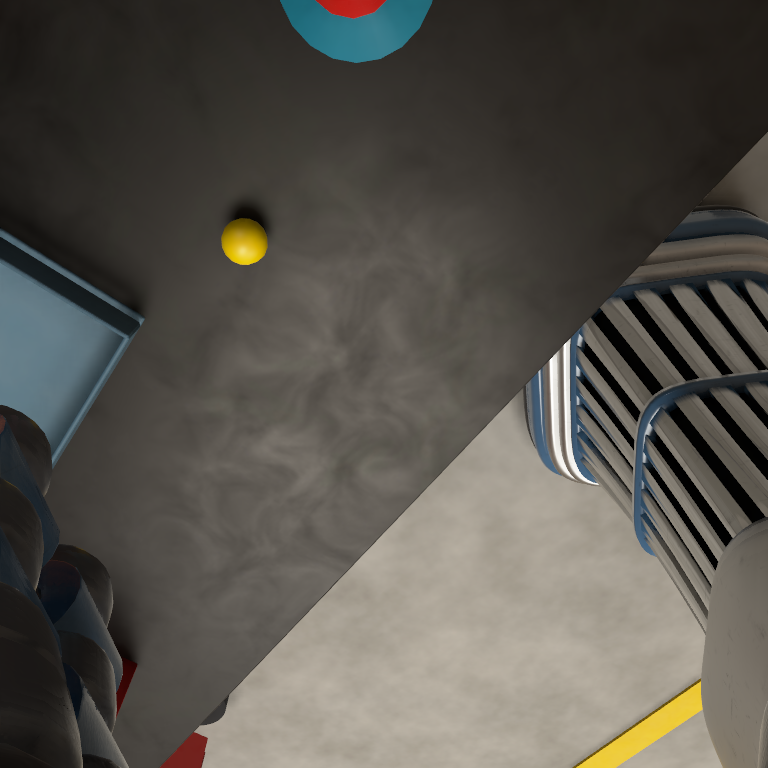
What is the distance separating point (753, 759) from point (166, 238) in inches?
27.35

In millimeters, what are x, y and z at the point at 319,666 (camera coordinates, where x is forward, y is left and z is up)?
(1886, 186, -814)

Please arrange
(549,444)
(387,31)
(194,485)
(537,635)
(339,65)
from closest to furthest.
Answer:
(387,31), (339,65), (194,485), (549,444), (537,635)

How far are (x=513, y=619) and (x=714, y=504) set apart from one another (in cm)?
114.6

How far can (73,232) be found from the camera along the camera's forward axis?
0.467 m

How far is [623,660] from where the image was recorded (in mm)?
1866

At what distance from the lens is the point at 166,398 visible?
0.529 meters

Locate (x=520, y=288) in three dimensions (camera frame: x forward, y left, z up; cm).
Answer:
(48.4, -10.1, 7.1)

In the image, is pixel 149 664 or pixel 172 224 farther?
pixel 149 664

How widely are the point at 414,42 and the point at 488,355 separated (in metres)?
0.225

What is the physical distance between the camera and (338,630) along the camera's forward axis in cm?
181.8

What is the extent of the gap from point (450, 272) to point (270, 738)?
2000 mm

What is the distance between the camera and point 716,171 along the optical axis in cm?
44.5

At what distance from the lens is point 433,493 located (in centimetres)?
159.7

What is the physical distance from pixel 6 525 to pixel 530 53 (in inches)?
16.68

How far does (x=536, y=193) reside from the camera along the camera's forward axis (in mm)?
452

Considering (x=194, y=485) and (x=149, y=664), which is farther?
(x=149, y=664)

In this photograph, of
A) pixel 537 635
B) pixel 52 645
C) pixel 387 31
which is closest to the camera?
pixel 52 645

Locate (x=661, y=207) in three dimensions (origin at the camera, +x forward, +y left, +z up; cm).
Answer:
(45.6, -19.3, 12.3)

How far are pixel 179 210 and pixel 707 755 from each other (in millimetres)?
2366

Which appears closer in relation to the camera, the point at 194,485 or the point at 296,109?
the point at 296,109

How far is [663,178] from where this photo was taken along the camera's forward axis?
447mm

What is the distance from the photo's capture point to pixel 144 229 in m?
0.465
